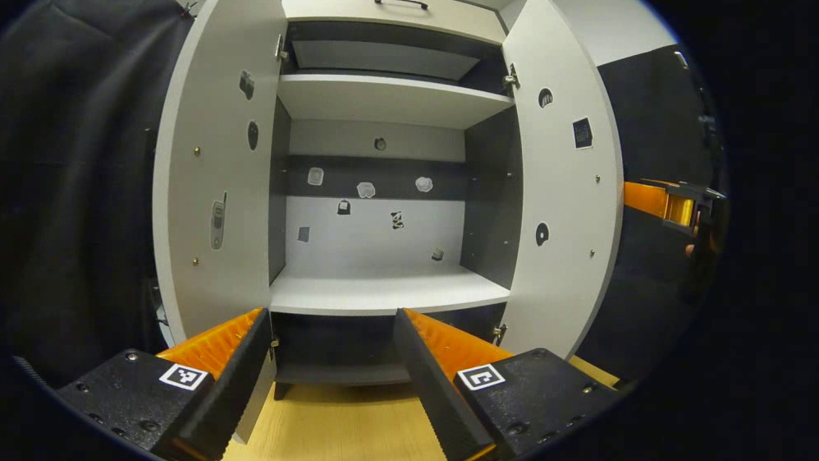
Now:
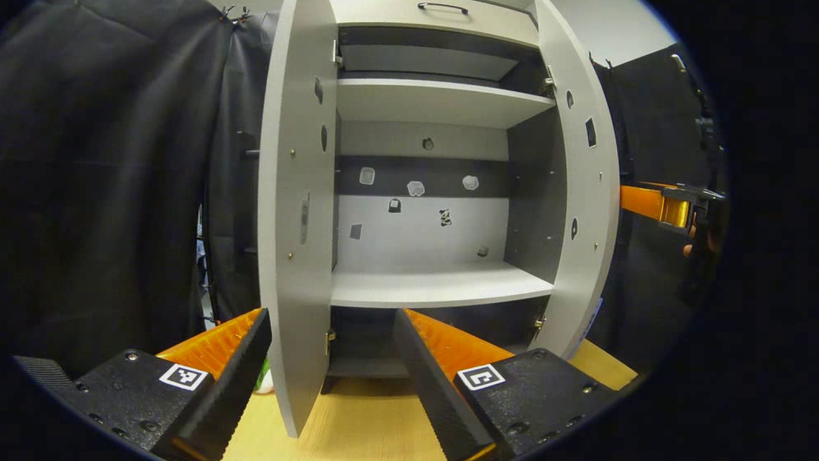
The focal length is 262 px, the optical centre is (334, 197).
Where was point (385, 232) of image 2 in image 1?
[333, 234]
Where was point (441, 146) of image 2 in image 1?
[395, 147]
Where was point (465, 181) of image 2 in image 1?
[419, 182]
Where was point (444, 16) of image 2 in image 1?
[402, 11]
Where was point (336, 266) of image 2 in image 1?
[282, 270]
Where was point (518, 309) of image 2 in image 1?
[475, 316]
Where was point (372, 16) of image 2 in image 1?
[324, 10]
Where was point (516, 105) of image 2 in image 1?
[475, 104]
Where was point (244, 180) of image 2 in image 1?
hidden
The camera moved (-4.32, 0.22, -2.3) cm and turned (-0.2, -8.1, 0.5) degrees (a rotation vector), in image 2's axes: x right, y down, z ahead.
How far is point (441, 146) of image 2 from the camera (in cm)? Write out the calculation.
Same point in image 1: (395, 147)
Lens distortion: too large to triangulate
Depth ≈ 64.3 cm
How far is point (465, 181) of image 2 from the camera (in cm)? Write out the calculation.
Same point in image 1: (419, 182)
Lens distortion: too large to triangulate
Depth ≈ 63.3 cm
